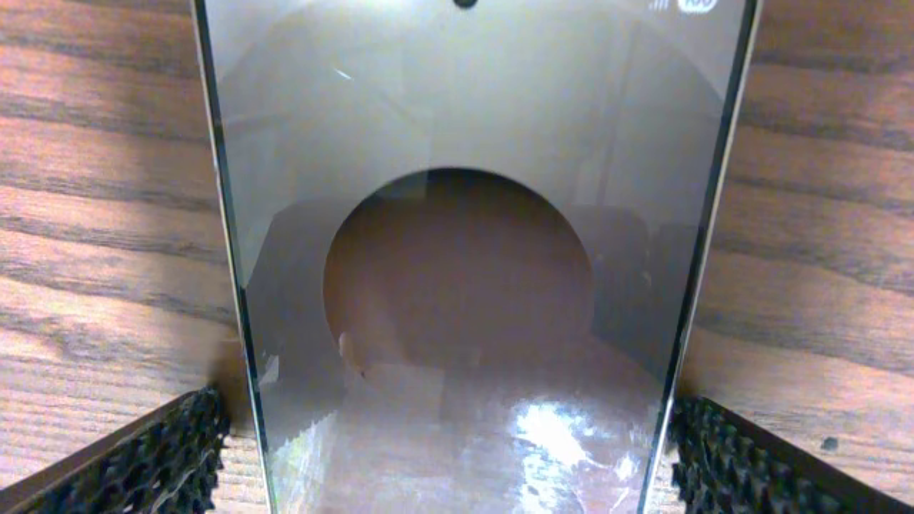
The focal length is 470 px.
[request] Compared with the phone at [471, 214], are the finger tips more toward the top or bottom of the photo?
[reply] bottom
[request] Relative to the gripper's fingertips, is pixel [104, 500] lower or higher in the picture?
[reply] lower
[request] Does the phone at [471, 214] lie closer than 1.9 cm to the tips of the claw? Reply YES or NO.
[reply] NO
